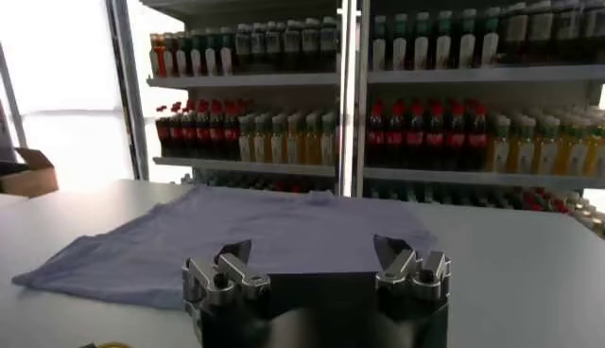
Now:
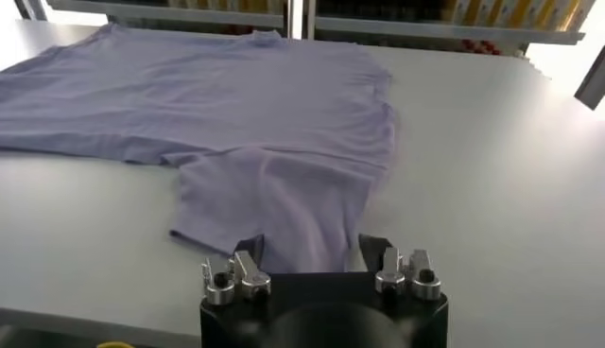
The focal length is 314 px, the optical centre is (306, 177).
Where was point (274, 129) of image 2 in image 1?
hidden
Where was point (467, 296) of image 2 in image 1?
out of view
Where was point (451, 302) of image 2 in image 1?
out of view
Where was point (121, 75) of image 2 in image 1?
[203, 232]
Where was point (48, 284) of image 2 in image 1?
out of view
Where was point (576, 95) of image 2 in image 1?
out of view
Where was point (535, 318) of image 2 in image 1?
out of view
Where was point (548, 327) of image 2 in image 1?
out of view
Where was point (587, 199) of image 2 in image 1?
out of view
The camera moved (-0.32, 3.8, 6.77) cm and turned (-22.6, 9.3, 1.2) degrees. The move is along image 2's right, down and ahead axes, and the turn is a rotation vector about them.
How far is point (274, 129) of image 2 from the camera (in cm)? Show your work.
In image 1: hidden, so can't triangulate
Depth by eye ≈ 37.1 cm
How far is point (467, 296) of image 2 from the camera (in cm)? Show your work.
In image 1: out of view, so can't triangulate
Depth by eye ≈ 21.9 cm
